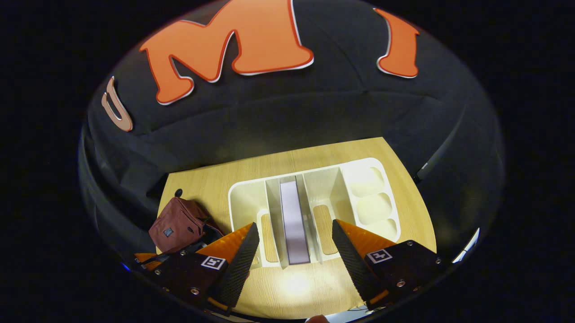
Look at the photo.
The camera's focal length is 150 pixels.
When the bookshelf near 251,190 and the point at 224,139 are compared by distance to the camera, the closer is the bookshelf near 251,190.
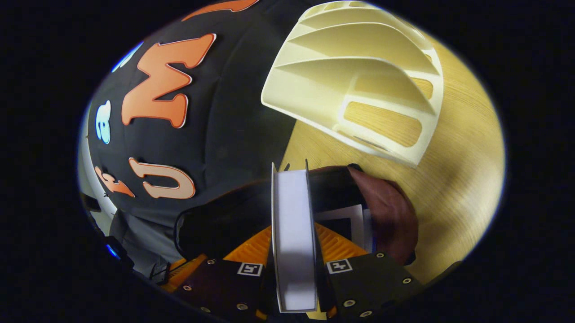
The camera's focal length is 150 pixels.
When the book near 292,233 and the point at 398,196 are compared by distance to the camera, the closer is the book near 292,233.
